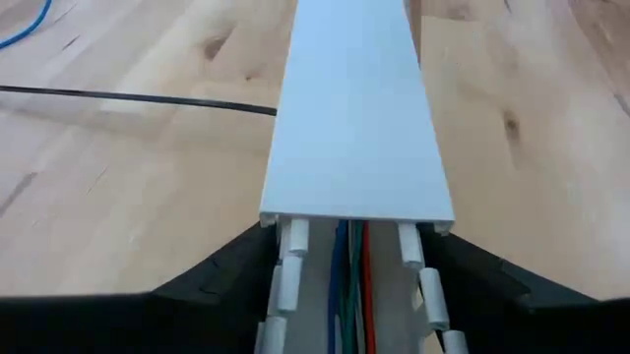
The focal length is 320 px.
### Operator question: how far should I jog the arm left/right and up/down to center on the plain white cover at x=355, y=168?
right 0.1 centimetres; up 2.8 centimetres

